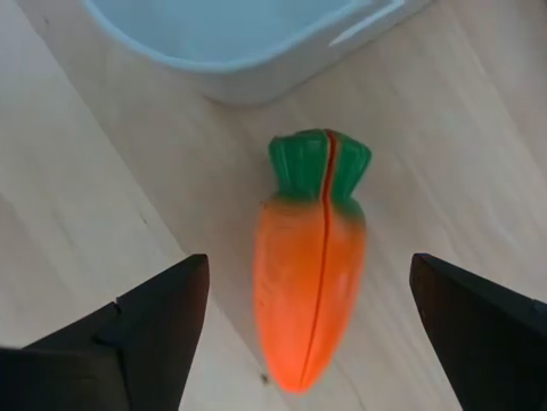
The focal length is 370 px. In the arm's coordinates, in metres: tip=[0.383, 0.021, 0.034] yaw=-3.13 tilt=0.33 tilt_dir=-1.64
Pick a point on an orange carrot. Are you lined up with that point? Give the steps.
Orange carrot: at (310, 284)
Spot straight below the gripper: (312, 271)
Offset right in the image ~ -0.001 m
Offset up in the image ~ -0.005 m
Image right, in the arm's axes = (cos(yaw), sin(yaw)) = (cos(-3.13), sin(-3.13)) = (-1.000, -0.012)
Image up, in the arm's axes = (-sin(yaw), cos(yaw)) = (0.012, -1.000)
Move = offset right * image right + offset up * image up = -0.001 * (-1.000, -0.012) + (-0.005) * (0.012, -1.000) = (0.001, 0.005) m
New position = tip + move = (0.383, 0.021) + (0.001, 0.005) = (0.384, 0.026) m
Distance to move = sqrt(0.001**2 + 0.005**2) = 0.005 m
Lined up (within 0.02 m)? 0.005 < 0.02, so yes
